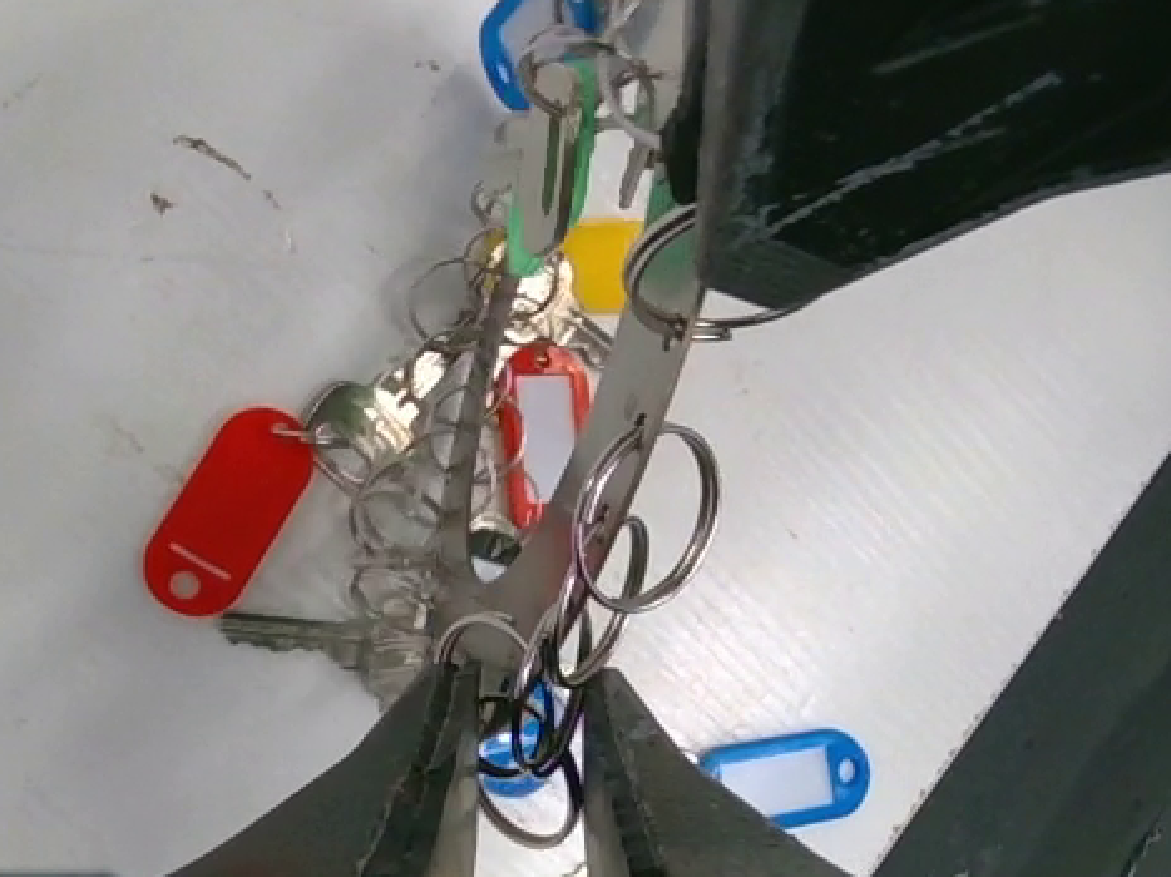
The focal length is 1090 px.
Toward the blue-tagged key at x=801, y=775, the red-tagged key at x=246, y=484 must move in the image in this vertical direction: down.
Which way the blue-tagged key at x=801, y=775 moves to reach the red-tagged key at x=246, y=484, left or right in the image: left.
